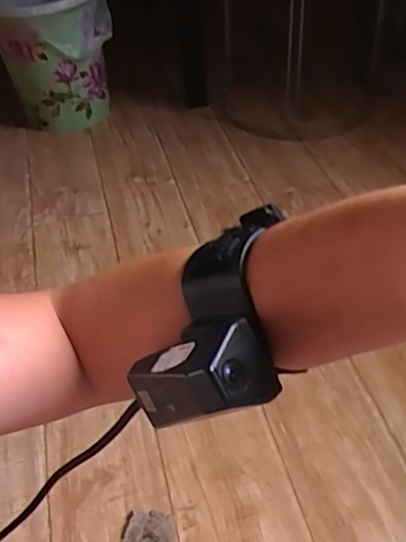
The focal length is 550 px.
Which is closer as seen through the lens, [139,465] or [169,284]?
[169,284]

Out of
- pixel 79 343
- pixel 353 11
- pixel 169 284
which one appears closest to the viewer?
pixel 169 284

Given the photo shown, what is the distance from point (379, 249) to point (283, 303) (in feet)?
0.151

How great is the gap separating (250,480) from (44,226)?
63.1cm

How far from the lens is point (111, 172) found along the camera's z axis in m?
1.200

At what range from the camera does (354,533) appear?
0.606 metres

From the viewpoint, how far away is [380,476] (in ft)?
2.115

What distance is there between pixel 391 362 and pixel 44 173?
81.8 centimetres

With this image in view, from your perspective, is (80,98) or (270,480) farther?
(80,98)

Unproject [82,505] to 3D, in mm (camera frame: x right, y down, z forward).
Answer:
(-147, 288, 657)

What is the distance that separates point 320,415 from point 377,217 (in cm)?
59.5

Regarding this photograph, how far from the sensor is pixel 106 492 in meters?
0.666

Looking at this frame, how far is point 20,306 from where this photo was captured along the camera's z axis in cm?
28.2

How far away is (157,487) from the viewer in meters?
0.664

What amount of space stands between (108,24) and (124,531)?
0.986 meters

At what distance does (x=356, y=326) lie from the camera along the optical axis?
200 mm

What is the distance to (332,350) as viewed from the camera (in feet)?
0.710

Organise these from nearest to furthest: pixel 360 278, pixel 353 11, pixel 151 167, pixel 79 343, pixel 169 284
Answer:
1. pixel 360 278
2. pixel 169 284
3. pixel 79 343
4. pixel 151 167
5. pixel 353 11

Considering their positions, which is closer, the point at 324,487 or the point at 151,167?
the point at 324,487

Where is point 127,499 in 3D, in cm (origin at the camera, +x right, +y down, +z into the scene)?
(-9.3, 28.1, 65.7)

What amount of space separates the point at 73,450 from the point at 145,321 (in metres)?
0.525

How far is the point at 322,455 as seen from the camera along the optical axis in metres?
0.680

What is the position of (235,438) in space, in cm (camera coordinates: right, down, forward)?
(4.4, 22.3, 71.4)
